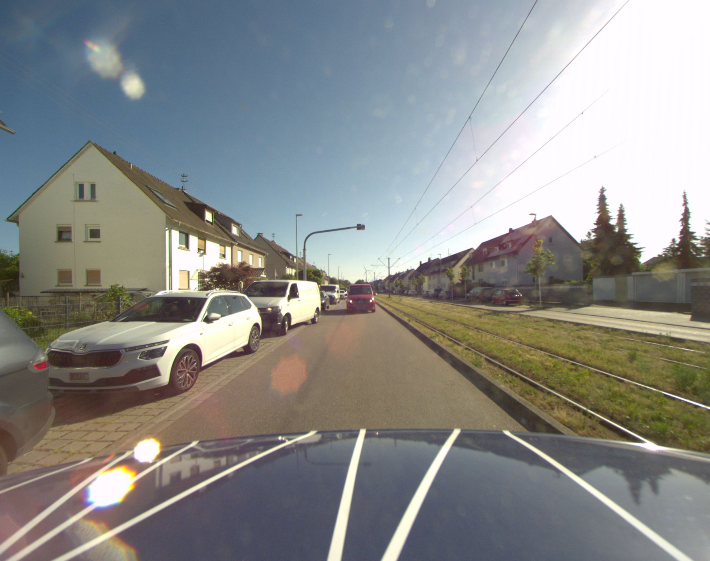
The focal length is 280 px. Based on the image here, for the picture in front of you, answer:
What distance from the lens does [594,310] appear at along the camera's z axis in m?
18.6

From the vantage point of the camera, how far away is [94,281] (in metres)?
17.8

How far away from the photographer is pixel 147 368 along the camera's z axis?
378 centimetres

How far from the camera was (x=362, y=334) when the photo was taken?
1026 cm

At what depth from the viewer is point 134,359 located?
3.72 metres

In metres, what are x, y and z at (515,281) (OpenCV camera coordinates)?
(23.76, 0.21, 40.55)

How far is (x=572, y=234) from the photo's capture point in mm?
39365

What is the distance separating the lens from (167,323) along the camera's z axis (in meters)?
5.84

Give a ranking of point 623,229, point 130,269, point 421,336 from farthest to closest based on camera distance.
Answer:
point 623,229 > point 130,269 > point 421,336

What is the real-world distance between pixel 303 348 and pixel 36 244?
68.5ft

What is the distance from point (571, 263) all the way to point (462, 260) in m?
28.8

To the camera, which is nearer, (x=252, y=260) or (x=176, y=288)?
(x=176, y=288)

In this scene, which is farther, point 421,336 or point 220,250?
point 220,250

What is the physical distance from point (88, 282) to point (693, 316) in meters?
34.0

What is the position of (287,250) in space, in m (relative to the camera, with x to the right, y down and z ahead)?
(-14.81, -6.49, 62.31)

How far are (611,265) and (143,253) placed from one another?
44.4m

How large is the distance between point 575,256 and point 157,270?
1930 inches

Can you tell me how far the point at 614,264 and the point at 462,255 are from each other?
39.7 meters

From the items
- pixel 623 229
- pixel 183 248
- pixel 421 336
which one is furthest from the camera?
pixel 623 229

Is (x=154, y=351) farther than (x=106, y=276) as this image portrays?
No

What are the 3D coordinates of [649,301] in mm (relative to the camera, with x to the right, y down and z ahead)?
(21836, 1559, 19955)

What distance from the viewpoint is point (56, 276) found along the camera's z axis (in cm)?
1772

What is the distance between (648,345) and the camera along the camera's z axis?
24.1ft
